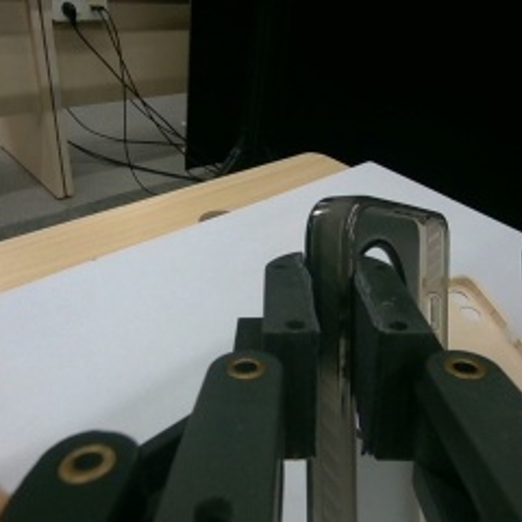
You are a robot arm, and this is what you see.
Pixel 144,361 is 0.0 cm above the table.
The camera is 24.3 cm above the table.
